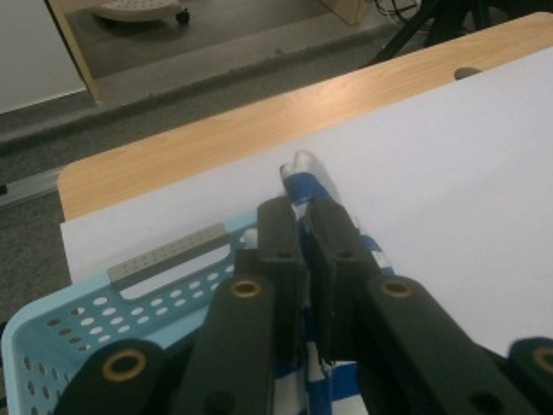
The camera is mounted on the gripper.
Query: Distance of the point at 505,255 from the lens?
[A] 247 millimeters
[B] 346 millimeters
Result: [B] 346 millimeters
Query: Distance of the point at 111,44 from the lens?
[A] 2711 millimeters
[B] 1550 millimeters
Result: [B] 1550 millimeters
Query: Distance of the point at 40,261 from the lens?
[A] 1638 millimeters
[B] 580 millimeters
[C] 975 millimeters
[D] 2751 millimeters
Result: [C] 975 millimeters
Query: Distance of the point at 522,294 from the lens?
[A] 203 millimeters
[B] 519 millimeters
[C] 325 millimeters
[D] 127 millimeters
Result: [C] 325 millimeters
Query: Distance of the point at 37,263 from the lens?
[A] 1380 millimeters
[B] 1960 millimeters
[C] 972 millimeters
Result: [C] 972 millimeters
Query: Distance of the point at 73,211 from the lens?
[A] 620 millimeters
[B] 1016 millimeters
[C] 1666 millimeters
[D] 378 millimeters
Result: [D] 378 millimeters
